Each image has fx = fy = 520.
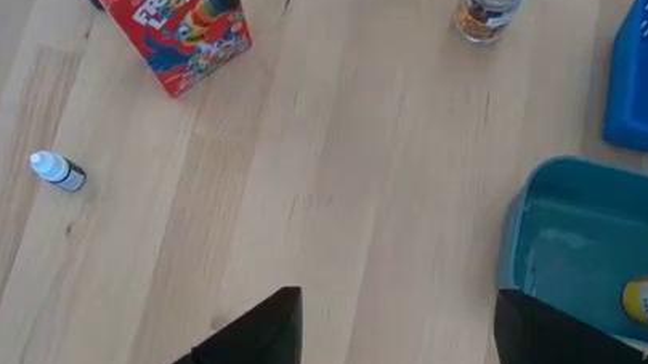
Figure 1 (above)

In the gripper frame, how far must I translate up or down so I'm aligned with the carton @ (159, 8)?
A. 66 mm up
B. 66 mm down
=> A.
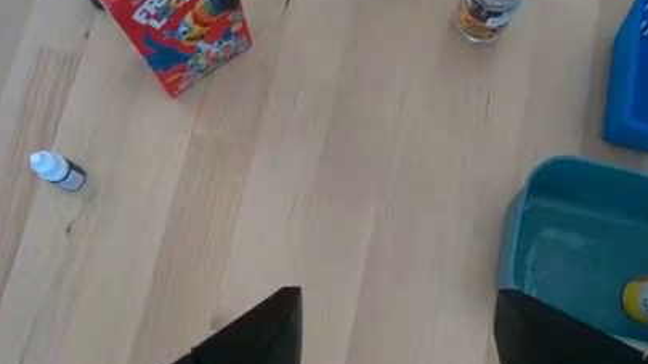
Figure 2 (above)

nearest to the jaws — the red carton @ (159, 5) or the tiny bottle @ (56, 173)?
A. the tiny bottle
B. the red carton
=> B.
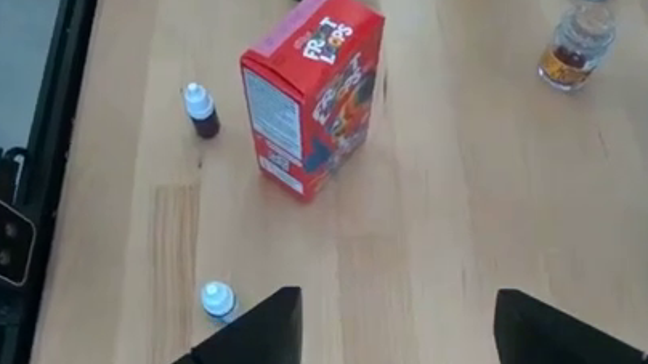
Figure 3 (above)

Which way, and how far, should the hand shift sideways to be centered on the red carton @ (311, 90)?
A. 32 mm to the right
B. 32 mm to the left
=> B.
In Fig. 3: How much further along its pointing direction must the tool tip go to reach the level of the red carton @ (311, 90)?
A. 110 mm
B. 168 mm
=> B.
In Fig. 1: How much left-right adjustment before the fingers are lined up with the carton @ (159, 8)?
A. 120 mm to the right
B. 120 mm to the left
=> B.
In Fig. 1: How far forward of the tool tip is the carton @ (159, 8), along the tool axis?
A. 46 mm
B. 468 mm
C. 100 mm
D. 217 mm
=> D.
